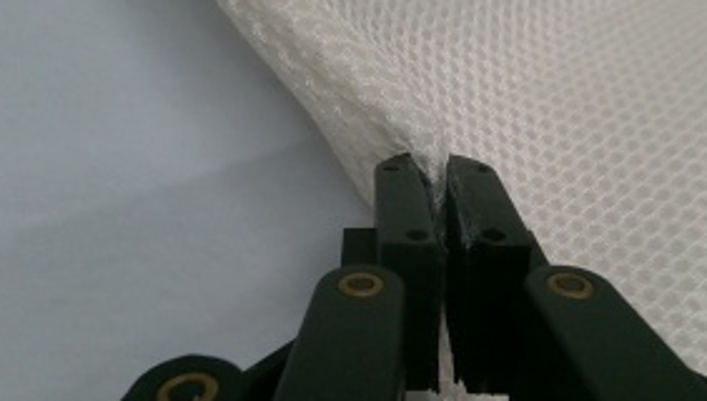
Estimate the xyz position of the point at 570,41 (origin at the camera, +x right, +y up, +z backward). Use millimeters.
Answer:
(73, 54, -180)

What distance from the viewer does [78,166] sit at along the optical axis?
12.9 cm

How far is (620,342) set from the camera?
6.2 centimetres

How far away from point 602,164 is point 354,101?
9.0 cm

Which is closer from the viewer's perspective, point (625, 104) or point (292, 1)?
point (292, 1)

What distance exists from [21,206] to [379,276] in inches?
3.61

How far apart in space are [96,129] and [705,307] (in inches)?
6.96

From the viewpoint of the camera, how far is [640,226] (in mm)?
162

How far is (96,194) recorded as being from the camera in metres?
0.129

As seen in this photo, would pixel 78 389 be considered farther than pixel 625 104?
No

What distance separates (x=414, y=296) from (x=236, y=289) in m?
0.061

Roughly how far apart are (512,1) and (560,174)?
0.194 ft

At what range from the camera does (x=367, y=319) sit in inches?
2.67

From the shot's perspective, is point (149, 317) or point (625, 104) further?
point (625, 104)

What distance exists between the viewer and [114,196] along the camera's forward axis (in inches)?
5.10

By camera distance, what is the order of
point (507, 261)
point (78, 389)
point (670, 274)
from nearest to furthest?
point (507, 261) < point (78, 389) < point (670, 274)

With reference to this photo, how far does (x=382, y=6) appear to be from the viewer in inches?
6.05

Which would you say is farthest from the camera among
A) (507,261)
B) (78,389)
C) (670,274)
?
(670,274)

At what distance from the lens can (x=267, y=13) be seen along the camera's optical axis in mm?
119

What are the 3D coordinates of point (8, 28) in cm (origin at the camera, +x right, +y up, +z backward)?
(-8.2, 4.1, -13.2)

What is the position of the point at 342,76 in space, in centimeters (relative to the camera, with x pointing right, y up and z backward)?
(-0.2, 2.7, -11.8)

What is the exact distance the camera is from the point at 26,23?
13.4cm

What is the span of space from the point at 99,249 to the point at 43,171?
0.022 metres
